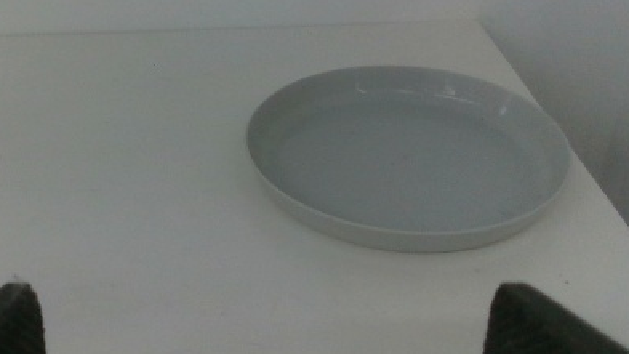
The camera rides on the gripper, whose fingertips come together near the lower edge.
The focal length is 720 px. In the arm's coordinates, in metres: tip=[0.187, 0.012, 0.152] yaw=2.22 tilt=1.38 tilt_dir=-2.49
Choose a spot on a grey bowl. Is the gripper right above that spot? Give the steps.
Grey bowl: pixel (404, 154)
Where the gripper would land: below the picture
Error right in the picture ≈ 0.099 m
Error up in the picture ≈ 0.290 m
Picture right, in the arm's axes = (cos(yaw), sin(yaw)) = (cos(2.22), sin(2.22)) = (-0.605, 0.797)
Picture up, in the arm's axes = (-sin(yaw), cos(yaw)) = (-0.797, -0.605)
Move = error right · picture right + error up · picture up = 0.099 · (-0.605, 0.797) + 0.290 · (-0.797, -0.605) = (-0.291, -0.097) m
New position = tip + move = (0.187, 0.012) + (-0.291, -0.097) = (-0.104, -0.085) m
Distance to move = √((-0.291)² + (-0.097)²) = 0.307 m
Lined up (within 0.02 m)? 0.307 ≥ 0.02, so no
